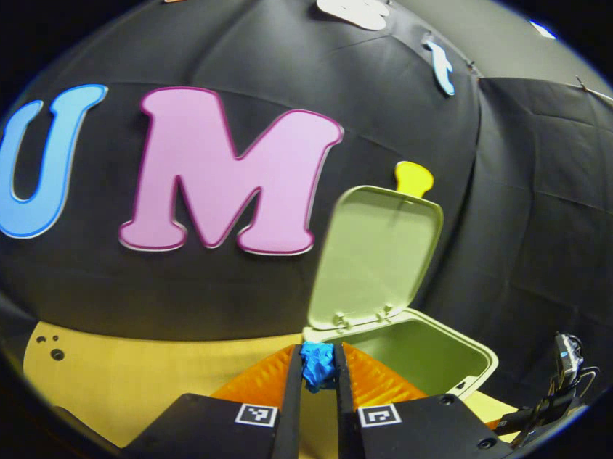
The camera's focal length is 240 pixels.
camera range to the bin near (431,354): 26 cm
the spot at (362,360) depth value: 11 cm
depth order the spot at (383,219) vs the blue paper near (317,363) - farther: The spot at (383,219)
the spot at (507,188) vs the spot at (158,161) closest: The spot at (158,161)
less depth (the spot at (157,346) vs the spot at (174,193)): The spot at (174,193)
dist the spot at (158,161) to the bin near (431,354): 54 cm
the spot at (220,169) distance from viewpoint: 36 cm
